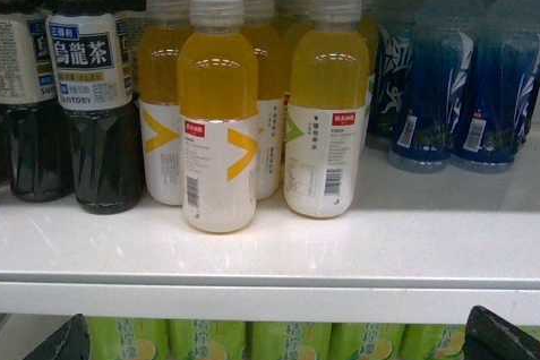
Is the gap between the fingertips and the yellow drinks at [219, 112] smaller than 5 inches? no
